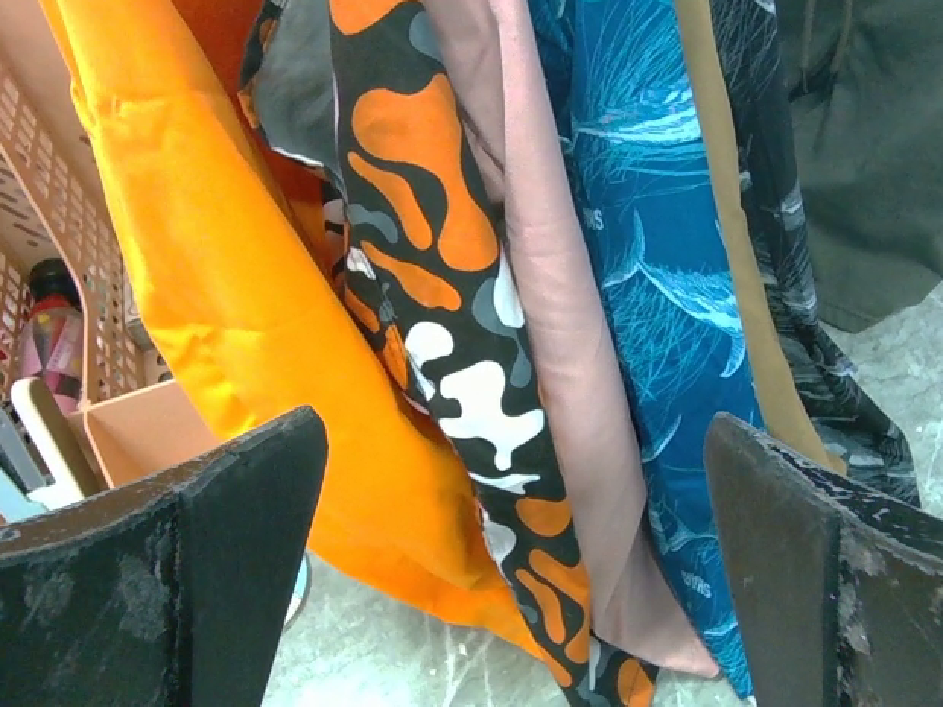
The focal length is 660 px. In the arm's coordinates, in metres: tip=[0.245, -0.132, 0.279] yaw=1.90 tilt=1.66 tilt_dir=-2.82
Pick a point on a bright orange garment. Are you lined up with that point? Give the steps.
Bright orange garment: pixel (186, 282)
Going straight down, the gripper lands: below the image
Error right in the image: about -0.122 m
Error up in the image: about 0.086 m
Image right, in the arm's axes = (cos(yaw), sin(yaw)) = (cos(1.90), sin(1.90)) = (-0.323, 0.946)
Image up, in the arm's axes = (-sin(yaw), cos(yaw)) = (-0.946, -0.323)
Move = error right * image right + error up * image up = -0.122 * (-0.323, 0.946) + 0.086 * (-0.946, -0.323) = (-0.042, -0.143) m
Goal = tip + move = (0.245, -0.132) + (-0.042, -0.143) = (0.203, -0.275) m
Distance to move = sqrt((-0.042)^2 + (-0.143)^2) = 0.149 m
Lined up (within 0.02 m)? 0.149 >= 0.02, so no
